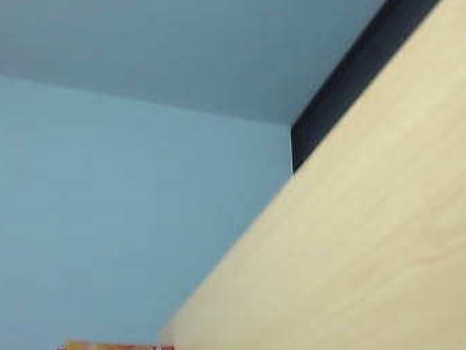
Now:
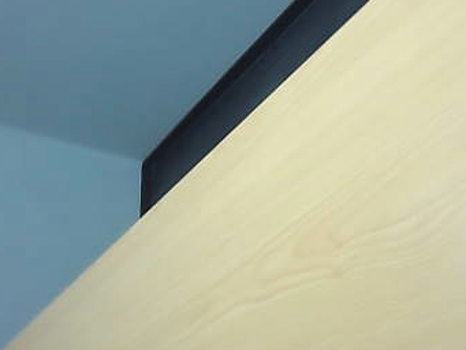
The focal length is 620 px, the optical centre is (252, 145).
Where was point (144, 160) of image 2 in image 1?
[292, 126]
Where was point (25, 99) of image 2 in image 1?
[172, 75]
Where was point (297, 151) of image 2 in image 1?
[464, 83]
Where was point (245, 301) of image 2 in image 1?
[415, 263]
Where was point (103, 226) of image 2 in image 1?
[257, 192]
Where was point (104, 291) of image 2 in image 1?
[261, 257]
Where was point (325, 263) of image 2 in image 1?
out of view
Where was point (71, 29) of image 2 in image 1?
out of view
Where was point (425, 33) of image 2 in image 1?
out of view
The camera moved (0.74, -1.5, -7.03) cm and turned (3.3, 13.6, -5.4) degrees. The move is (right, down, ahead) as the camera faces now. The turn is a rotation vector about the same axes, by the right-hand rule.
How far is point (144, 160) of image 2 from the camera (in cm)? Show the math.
Match in image 1: (292, 126)
Lens distortion: small
With the camera's turn undone = (292, 126) rotated by (-3.3, -13.6, 5.4) degrees = (144, 159)
Disparity in y = 159 − 160 = -1 px, too small to triangulate
Estimated depth ≈ 294.3 cm
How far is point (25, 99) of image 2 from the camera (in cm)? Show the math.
Match in image 1: (172, 75)
Lens distortion: small
With the camera's turn undone = (172, 75) rotated by (-3.3, -13.6, 5.4) degrees = (22, 93)
Disparity in y = 93 − 99 = -6 px, too small to triangulate
Estimated depth ≈ 246.4 cm
